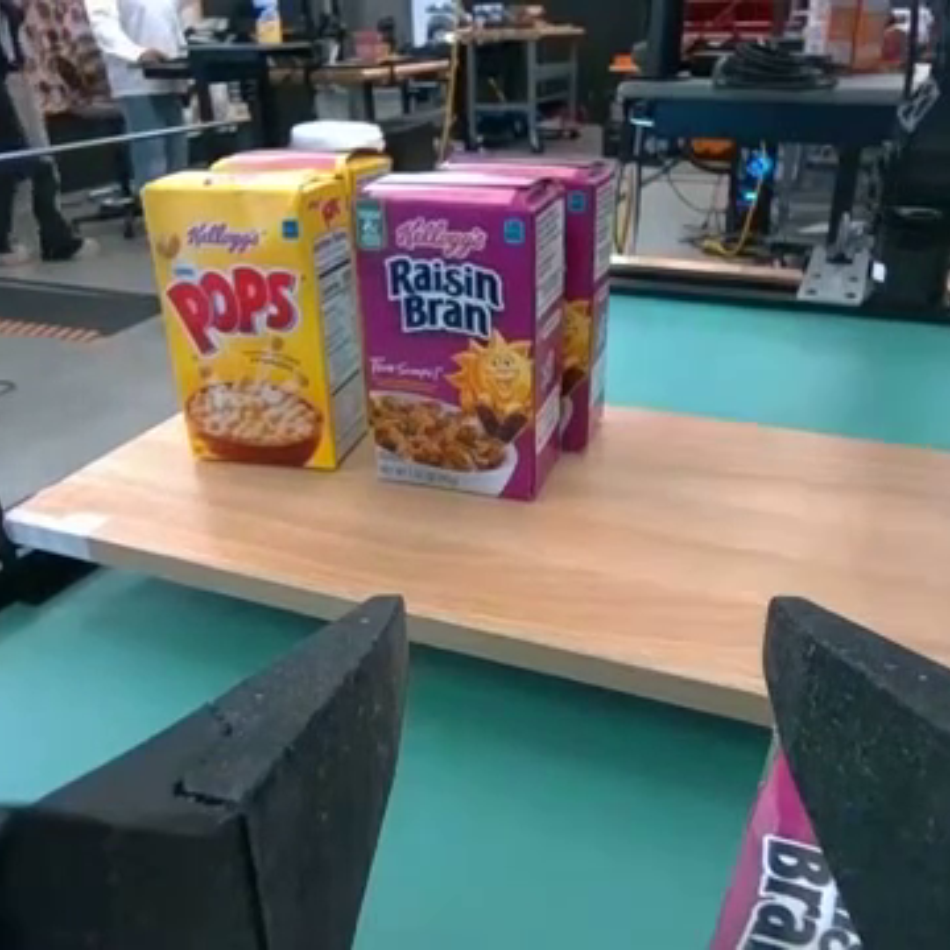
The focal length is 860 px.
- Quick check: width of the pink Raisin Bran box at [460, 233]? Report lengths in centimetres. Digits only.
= 7.8
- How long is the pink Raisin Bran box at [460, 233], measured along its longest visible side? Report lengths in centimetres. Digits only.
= 12.6
